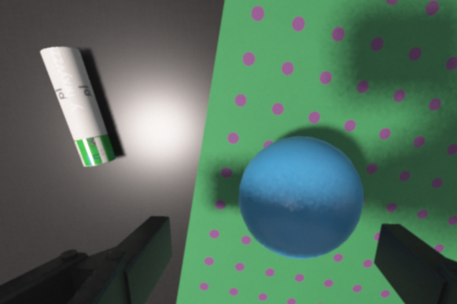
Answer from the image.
finger alignment to the battery:
Left by 10.9 cm; up by 6.3 cm.
the ball vertical alignment error from the gripper's centerline, hand camera:
Up by 2.5 cm.
distance camera to point <166, 162>:
17.0 cm.
distance from fingertips to point <75, 247>:
16.0 cm.
hand-frame displacement to point <241, 295>:
Left by 2.0 cm; down by 8.4 cm; forward by 5.8 cm.
the ball L/R of the jaws:
Right.
point <166, 162> horizontal offset from tool tip:
Left by 6.9 cm.
